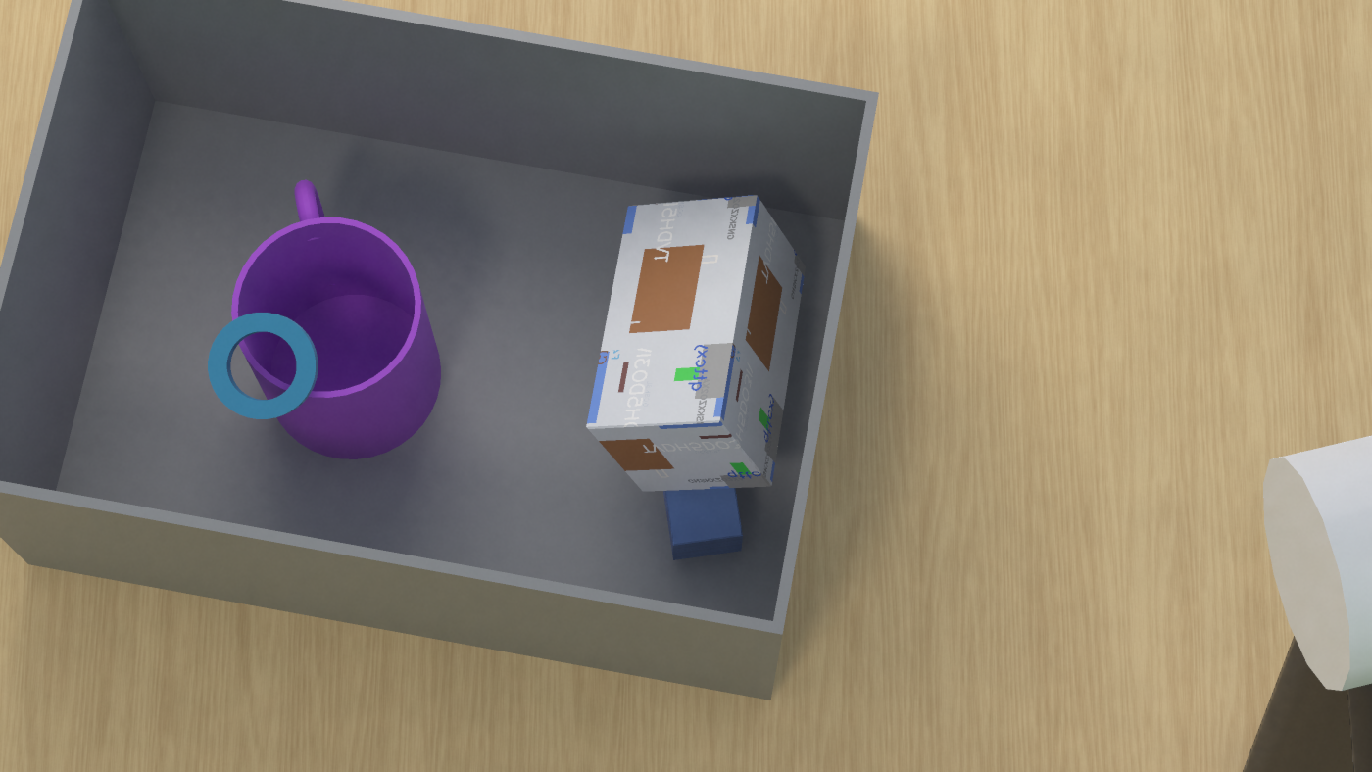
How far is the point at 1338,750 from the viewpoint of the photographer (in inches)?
34.10

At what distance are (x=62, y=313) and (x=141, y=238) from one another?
0.315 ft

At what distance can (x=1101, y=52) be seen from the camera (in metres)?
1.493

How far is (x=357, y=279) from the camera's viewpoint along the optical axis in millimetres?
1424

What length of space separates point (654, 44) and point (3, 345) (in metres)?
0.396

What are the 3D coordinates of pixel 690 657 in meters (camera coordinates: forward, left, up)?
(1.326, -0.002, -0.128)

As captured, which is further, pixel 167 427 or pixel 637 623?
pixel 167 427

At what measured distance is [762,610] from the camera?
1.406 metres

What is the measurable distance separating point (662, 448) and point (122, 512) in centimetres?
25.9

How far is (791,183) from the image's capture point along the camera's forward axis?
56.12 inches

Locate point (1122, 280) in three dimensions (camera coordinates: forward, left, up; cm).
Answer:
(145.8, -22.7, 5.5)

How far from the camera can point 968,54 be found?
1493 mm

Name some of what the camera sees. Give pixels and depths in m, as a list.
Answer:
- box [698, 345]: 1.334 m

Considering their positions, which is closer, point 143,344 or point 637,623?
point 637,623

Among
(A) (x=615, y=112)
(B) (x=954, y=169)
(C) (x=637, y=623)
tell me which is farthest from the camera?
(B) (x=954, y=169)

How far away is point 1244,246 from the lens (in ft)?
4.800

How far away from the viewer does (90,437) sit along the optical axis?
1431mm

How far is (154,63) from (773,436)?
371 millimetres
